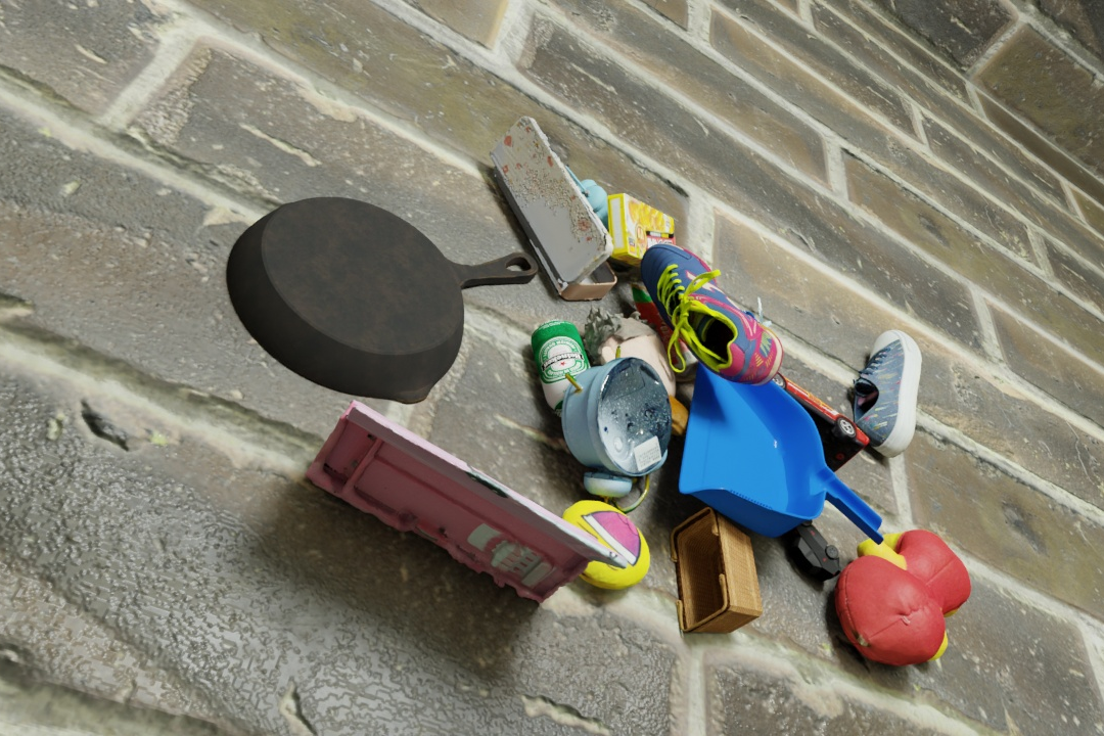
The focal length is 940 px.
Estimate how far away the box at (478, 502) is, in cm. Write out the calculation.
Endpoints: (346, 409), (620, 565)
Actual size ≈ 24.7 cm
Size in the image = √((620 - 346)² + (565 - 409)²) = 315 px
Distance from the camera = focal length × actual size / size in the image = 940 × 24.7 / 315 = 73.7 cm
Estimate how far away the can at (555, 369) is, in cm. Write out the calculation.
Endpoints: (536, 328), (559, 412)
Actual size ≈ 9.1 cm
Size in the image = √((559 - 536)² + (412 - 328)²) = 87 px
Distance from the camera = focal length × actual size / size in the image = 940 × 9.1 / 87 = 98.3 cm
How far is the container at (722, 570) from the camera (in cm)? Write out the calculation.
Endpoints: (710, 508), (710, 633)
Actual size ≈ 12.3 cm
Size in the image = 633 - 508 = 125 px
Distance from the camera = focal length × actual size / size in the image = 940 × 12.3 / 125 = 92.5 cm
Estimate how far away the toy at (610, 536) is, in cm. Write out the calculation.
Endpoints: (591, 499), (619, 590)
Actual size ≈ 8.8 cm
Size in the image = √((619 - 591)² + (590 - 499)²) = 95 px
Distance from the camera = focal length × actual size / size in the image = 940 × 8.8 / 95 = 87.1 cm
